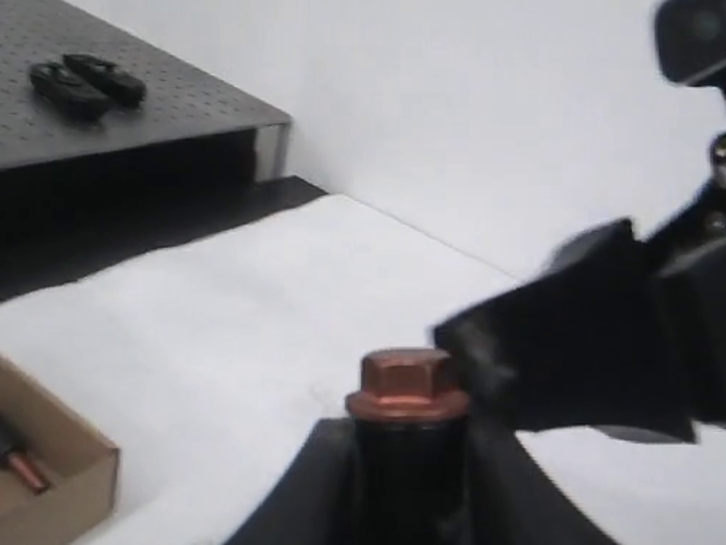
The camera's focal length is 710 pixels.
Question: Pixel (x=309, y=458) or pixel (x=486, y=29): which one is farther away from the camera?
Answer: pixel (x=486, y=29)

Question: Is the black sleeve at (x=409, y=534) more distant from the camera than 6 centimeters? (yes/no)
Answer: yes

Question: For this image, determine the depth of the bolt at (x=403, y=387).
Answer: about 11.1 centimeters

